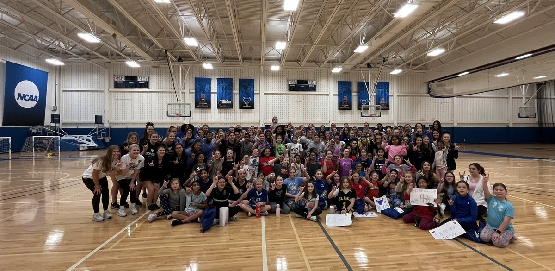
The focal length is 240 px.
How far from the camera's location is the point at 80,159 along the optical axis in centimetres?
1445

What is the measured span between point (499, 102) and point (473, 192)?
82.1ft

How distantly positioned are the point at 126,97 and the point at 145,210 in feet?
55.5

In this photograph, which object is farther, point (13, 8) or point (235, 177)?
point (13, 8)

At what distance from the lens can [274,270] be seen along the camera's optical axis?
316cm

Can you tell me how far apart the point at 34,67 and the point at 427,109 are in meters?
31.2

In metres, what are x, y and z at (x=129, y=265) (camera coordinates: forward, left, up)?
(3.28, 2.03, -1.78)

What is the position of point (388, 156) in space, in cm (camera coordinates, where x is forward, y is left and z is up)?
(659, -304, -57)

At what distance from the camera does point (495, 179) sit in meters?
8.45

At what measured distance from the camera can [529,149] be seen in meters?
18.6

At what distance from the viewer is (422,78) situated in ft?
70.4

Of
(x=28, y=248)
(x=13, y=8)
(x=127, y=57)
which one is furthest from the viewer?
(x=127, y=57)

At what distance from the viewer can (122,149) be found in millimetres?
5492

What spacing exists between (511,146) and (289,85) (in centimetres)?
2027

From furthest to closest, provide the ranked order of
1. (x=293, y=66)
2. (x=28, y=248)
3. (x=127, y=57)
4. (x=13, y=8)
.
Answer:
(x=293, y=66) > (x=127, y=57) > (x=13, y=8) > (x=28, y=248)

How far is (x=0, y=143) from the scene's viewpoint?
15.4 m

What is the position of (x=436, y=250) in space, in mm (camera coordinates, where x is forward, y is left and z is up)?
(3660, -2425, -1758)

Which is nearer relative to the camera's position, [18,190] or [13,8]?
[18,190]

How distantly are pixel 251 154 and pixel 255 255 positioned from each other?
3485mm

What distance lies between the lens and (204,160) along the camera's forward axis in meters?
6.32

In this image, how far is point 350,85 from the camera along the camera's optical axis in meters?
20.5

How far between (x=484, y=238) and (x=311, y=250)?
2.80m
